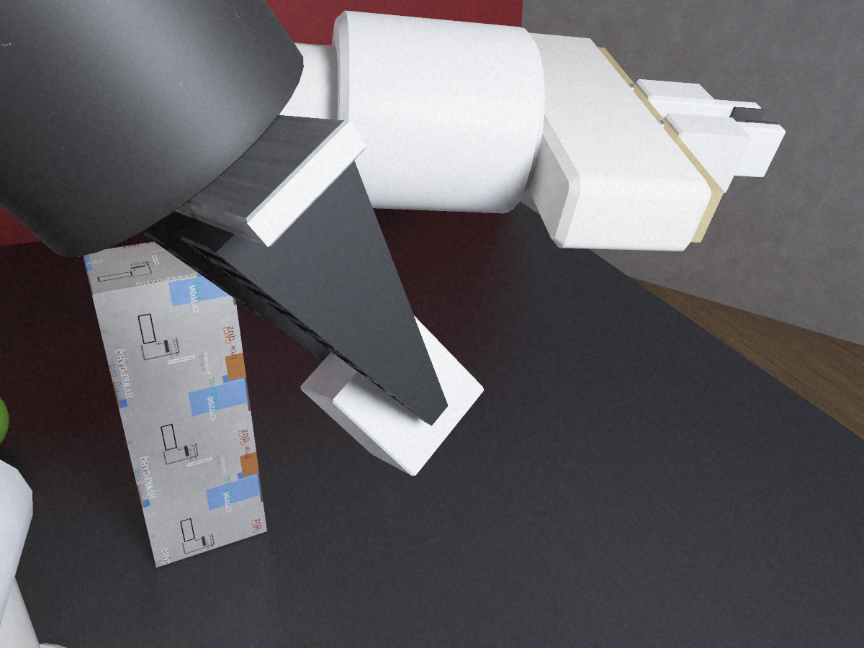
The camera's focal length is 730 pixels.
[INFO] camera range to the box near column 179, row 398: 429mm
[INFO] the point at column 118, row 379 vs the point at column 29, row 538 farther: the point at column 29, row 538
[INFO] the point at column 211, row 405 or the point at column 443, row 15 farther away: the point at column 443, row 15
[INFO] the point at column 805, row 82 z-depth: 2130mm
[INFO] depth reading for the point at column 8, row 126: 113mm
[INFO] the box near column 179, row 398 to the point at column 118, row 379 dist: 37mm
